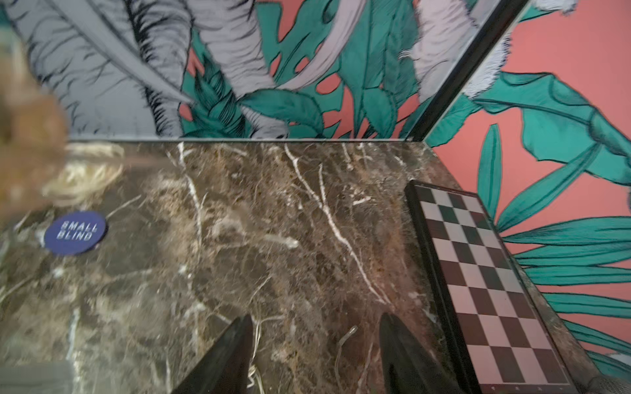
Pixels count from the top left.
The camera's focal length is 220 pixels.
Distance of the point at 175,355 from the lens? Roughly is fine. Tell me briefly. Roughly 199 millimetres.
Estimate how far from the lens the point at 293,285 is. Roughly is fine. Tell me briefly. Around 261 millimetres.
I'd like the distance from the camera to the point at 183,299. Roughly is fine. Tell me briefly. About 224 millimetres from the camera.
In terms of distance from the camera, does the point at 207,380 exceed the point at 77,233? no
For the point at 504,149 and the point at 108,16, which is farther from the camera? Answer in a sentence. The point at 504,149, it's more distant.
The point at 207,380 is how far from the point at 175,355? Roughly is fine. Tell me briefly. Looks like 186 millimetres.
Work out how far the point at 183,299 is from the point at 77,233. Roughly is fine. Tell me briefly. Around 128 millimetres, point to point.
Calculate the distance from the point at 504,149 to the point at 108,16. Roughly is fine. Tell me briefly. approx 628 millimetres
